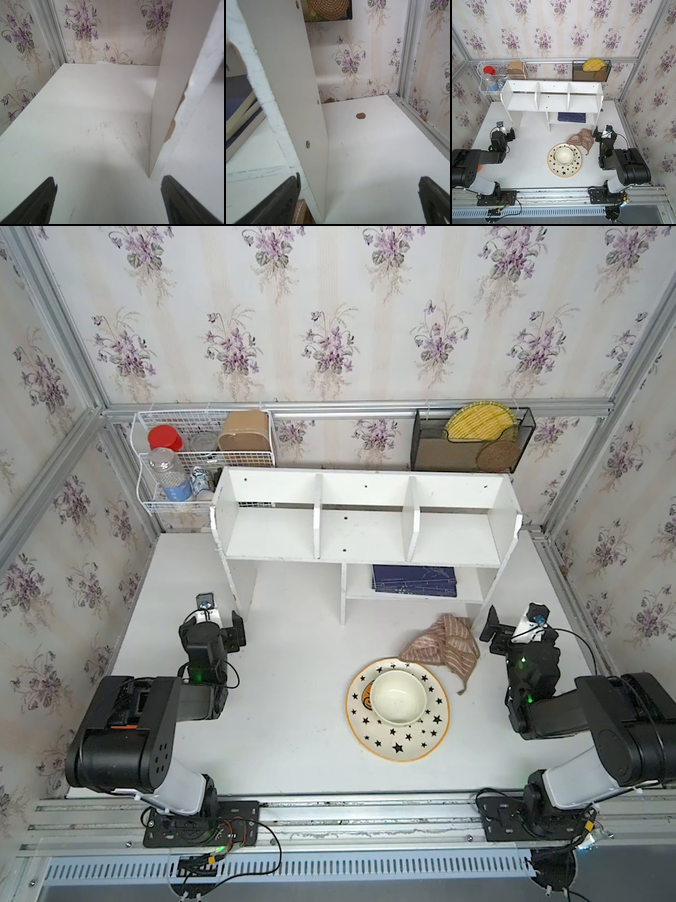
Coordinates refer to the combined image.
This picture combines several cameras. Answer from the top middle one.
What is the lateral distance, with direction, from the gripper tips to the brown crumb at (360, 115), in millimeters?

Just about 12 mm right.

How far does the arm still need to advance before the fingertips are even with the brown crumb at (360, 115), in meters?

Approx. 0.291 m.

